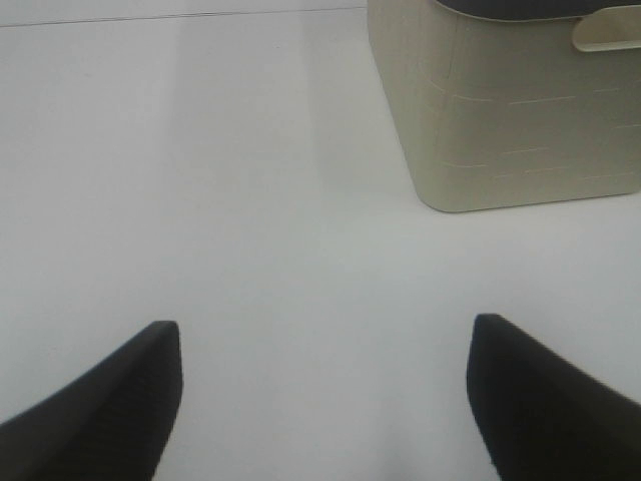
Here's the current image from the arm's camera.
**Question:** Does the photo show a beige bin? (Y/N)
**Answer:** Y

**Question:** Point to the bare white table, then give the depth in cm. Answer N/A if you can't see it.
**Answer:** (x=201, y=180), 47.4 cm

